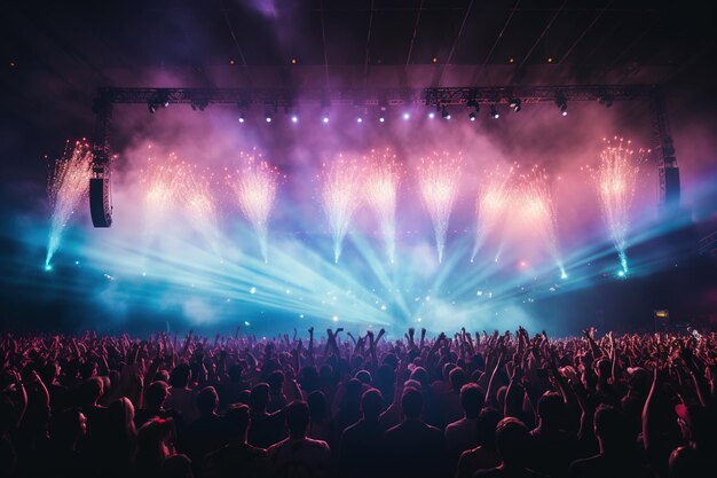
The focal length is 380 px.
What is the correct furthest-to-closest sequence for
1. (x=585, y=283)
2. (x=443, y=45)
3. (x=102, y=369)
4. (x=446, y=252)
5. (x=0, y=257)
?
(x=446, y=252)
(x=585, y=283)
(x=0, y=257)
(x=443, y=45)
(x=102, y=369)

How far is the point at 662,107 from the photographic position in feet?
37.0

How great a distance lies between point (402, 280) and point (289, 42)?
17.1m

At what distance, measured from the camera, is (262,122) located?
14.7 meters

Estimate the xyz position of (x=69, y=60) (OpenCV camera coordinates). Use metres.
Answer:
(-8.75, -5.40, 11.46)

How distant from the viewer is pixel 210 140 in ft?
50.3

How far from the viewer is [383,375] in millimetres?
4961

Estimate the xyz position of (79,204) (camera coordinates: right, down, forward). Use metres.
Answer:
(-11.86, -1.46, 16.11)

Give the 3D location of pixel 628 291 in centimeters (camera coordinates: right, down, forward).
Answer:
(1224, 239, 1720)

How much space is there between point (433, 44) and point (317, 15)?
327cm

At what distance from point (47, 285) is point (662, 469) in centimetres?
1940

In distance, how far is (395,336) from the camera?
25219mm

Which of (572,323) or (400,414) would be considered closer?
(400,414)

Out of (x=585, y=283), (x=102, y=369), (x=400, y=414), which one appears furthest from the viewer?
(x=585, y=283)

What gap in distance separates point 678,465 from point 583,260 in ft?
64.1

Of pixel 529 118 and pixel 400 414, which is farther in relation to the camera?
pixel 529 118

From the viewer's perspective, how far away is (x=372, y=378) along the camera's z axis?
573 cm

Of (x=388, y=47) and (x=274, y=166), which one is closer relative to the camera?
(x=388, y=47)

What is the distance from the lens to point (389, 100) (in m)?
11.6

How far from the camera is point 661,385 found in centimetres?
295

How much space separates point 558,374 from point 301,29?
9.87 meters

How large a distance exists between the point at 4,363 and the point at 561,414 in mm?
7530

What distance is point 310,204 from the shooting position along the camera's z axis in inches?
832
